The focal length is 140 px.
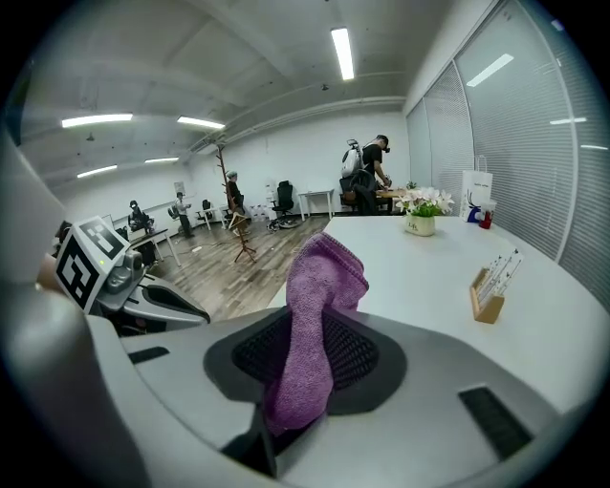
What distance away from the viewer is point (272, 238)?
313.5cm

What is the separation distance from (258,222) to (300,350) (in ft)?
16.201

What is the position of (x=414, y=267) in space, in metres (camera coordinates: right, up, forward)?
(0.295, -0.066, 0.332)

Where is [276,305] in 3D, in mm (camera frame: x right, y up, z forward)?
(-61, -131, 295)

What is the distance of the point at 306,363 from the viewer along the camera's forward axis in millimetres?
98

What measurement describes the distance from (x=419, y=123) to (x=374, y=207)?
2.907m

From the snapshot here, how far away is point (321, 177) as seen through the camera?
3970 millimetres

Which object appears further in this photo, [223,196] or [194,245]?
[223,196]

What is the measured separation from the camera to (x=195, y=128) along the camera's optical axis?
307.7 cm

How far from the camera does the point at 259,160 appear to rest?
431.2 centimetres

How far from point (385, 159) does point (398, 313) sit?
418.3cm

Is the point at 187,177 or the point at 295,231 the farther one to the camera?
the point at 187,177

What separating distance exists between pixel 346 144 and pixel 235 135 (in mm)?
3544

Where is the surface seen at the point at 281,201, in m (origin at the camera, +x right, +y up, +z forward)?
(-0.742, 1.327, 4.417)

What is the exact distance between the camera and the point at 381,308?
24.4cm

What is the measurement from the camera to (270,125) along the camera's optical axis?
3.632m

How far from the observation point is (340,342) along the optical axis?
0.083m

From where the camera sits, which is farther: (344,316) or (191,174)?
(191,174)

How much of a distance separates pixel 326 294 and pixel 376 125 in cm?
463.5

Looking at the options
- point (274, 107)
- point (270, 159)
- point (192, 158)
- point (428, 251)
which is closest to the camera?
point (428, 251)

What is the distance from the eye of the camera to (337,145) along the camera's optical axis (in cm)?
349.3

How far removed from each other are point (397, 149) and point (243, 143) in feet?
15.995

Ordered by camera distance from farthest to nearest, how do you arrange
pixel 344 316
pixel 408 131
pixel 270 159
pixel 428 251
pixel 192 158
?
pixel 192 158 → pixel 270 159 → pixel 408 131 → pixel 428 251 → pixel 344 316
